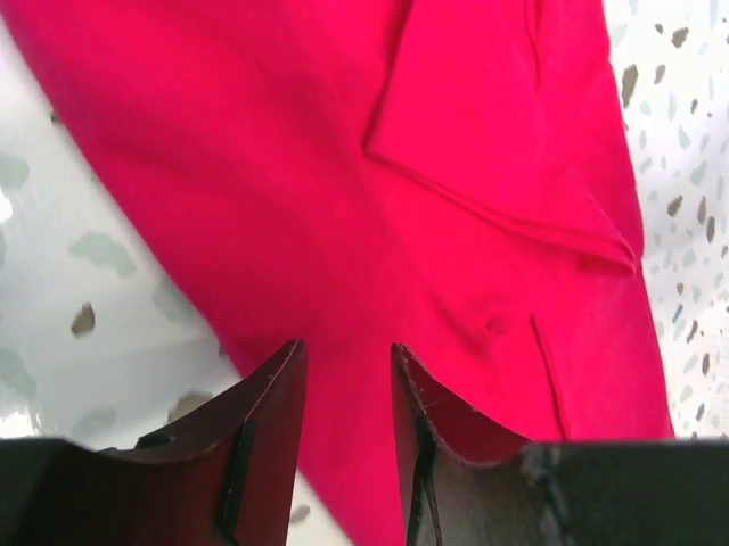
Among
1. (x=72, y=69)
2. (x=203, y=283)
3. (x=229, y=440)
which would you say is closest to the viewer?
(x=229, y=440)

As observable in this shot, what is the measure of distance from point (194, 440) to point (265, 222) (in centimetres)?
9.9

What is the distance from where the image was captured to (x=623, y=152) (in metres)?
0.250

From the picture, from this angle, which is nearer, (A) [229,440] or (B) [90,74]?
(A) [229,440]

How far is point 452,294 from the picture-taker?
0.204 meters

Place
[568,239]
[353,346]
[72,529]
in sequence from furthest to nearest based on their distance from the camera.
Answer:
[568,239], [353,346], [72,529]

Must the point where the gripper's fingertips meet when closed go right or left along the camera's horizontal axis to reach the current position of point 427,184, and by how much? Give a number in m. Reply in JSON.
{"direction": "right", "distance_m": 0.032}

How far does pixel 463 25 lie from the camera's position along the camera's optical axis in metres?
0.179

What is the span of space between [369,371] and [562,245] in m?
0.115

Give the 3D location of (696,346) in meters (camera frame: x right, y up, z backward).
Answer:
(0.265, -0.057, -0.359)

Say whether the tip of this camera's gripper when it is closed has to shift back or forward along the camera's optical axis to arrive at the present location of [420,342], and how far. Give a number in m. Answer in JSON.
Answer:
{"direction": "forward", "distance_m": 0.056}

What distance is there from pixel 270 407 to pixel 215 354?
8.3 cm

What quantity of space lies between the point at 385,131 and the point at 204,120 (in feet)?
0.220

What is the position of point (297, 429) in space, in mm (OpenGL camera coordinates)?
(-20, -42, -123)

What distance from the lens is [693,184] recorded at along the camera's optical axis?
1.026ft

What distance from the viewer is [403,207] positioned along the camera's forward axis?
18.7cm

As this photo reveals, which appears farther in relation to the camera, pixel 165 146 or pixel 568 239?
pixel 568 239

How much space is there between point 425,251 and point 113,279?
0.393ft

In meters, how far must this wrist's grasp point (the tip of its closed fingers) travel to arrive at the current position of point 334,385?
0.043

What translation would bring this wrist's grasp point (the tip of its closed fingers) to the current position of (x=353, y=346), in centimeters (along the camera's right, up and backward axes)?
(0.1, -0.5, -3.8)

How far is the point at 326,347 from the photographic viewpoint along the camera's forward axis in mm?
180

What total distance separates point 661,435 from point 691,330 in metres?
0.087

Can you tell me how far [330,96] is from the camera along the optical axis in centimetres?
15.9

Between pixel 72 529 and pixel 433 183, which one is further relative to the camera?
pixel 433 183

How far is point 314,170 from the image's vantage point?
163 millimetres

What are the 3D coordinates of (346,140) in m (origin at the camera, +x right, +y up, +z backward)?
(-0.009, 0.051, -0.167)

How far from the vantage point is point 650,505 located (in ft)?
0.101
